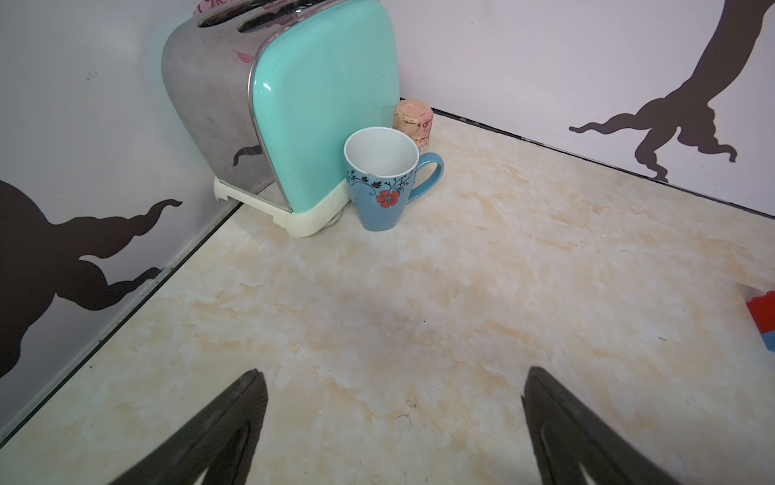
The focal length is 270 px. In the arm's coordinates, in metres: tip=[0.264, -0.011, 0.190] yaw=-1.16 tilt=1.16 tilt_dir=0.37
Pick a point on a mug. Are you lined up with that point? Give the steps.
Mug: pixel (381, 180)
Going straight down, the gripper lands at: (373, 437)
Error right in the image ≈ -0.002 m
Error up in the image ≈ 0.191 m
Image right, in the arm's axes = (cos(yaw), sin(yaw)) = (cos(-1.16), sin(-1.16)) = (0.399, -0.917)
Image up, in the arm's axes = (-sin(yaw), cos(yaw)) = (0.917, 0.399)
Move = error right · image right + error up · image up = -0.002 · (0.399, -0.917) + 0.191 · (0.917, 0.399) = (0.174, 0.078) m
New position = tip + move = (0.264, -0.011) + (0.174, 0.078) = (0.438, 0.067) m
Length of the move = √(0.174² + 0.078²) = 0.191 m
Lined up (within 0.02 m)? 0.191 ≥ 0.02, so no
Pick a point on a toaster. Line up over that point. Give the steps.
Toaster: pixel (293, 104)
Going straight down, the gripper lands at: (373, 437)
Error right in the image ≈ -0.087 m
Error up in the image ≈ 0.223 m
Image right, in the arm's axes = (cos(yaw), sin(yaw)) = (cos(-1.16), sin(-1.16)) = (0.399, -0.917)
Image up, in the arm's axes = (-sin(yaw), cos(yaw)) = (0.917, 0.399)
Move = error right · image right + error up · image up = -0.087 · (0.399, -0.917) + 0.223 · (0.917, 0.399) = (0.170, 0.169) m
New position = tip + move = (0.264, -0.011) + (0.170, 0.169) = (0.434, 0.158) m
Length of the move = √(0.170² + 0.169²) = 0.240 m
Lined up already (within 0.02 m)? 0.240 ≥ 0.02, so no
